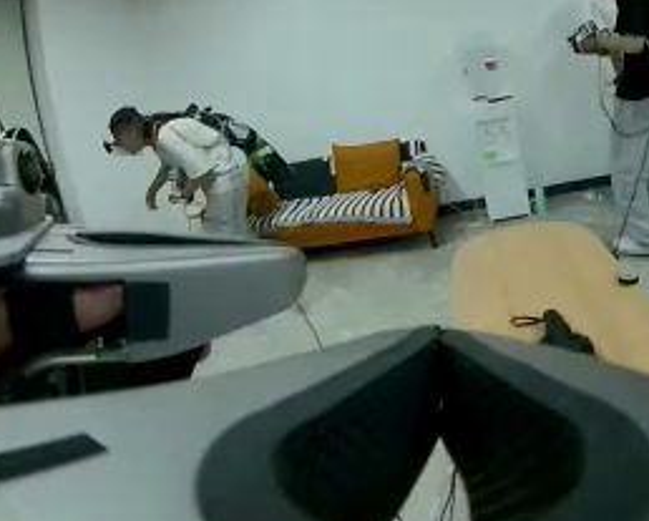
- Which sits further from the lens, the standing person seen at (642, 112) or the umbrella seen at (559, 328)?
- The standing person.
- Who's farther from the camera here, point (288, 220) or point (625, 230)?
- Point (288, 220).
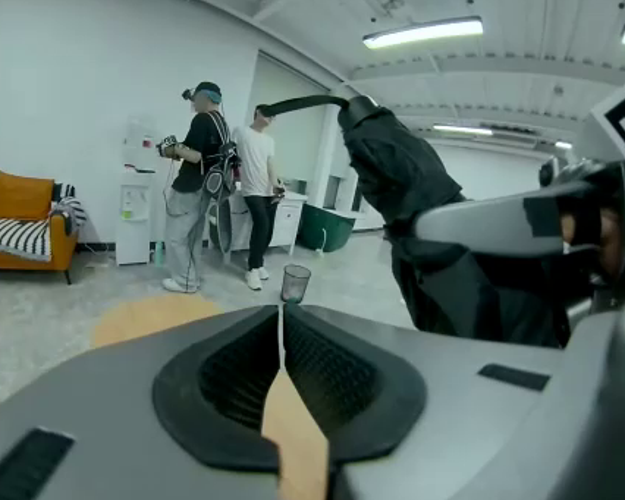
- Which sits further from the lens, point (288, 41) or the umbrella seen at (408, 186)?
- Point (288, 41).
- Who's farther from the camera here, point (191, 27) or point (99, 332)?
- Point (191, 27).
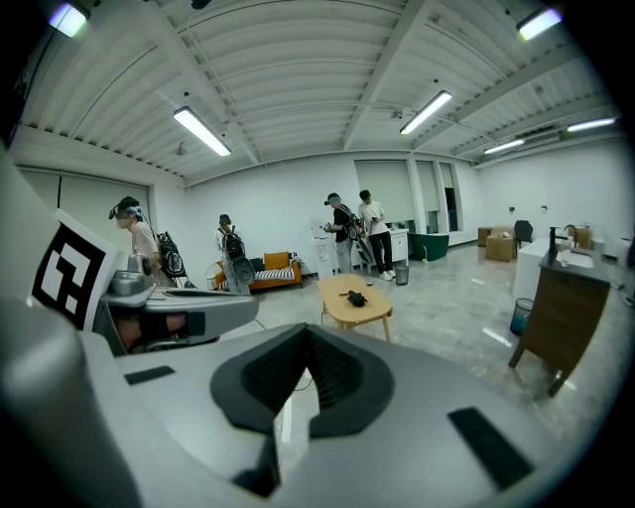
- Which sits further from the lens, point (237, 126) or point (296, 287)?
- Point (296, 287).
